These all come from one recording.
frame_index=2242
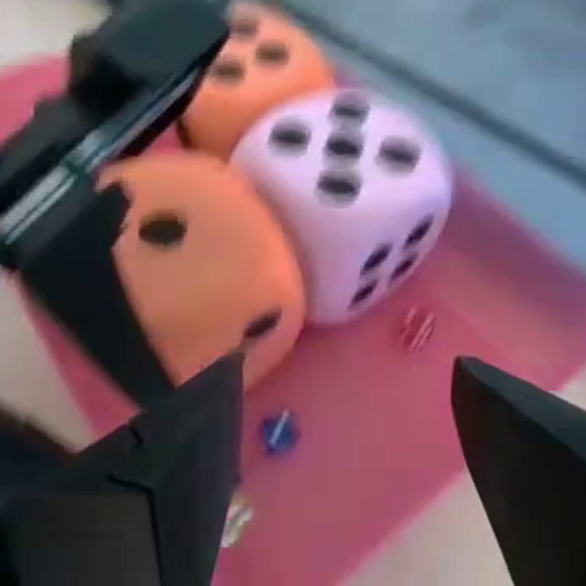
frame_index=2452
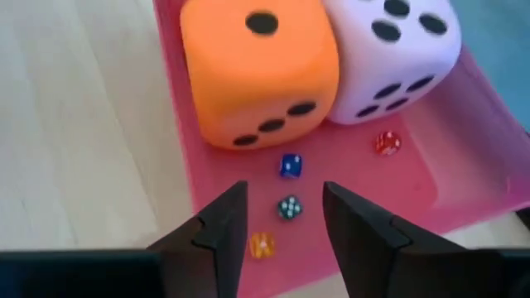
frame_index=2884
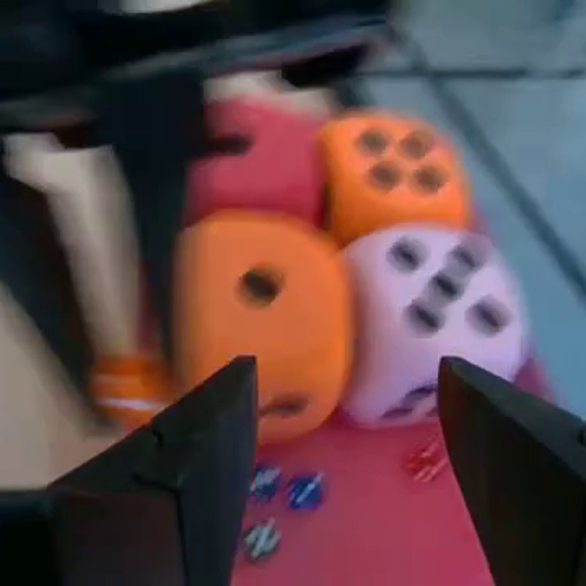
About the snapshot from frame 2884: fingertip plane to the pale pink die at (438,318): 0.117 m
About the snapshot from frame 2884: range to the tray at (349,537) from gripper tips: 0.171 m
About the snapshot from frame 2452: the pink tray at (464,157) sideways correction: 0.151 m right
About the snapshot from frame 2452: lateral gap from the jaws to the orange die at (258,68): 0.013 m left
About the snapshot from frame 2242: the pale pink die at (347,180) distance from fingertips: 0.120 m
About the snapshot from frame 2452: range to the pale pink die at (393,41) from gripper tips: 0.105 m
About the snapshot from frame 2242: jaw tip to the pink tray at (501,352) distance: 0.179 m
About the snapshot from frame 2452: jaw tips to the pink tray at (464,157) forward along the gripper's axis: 0.103 m
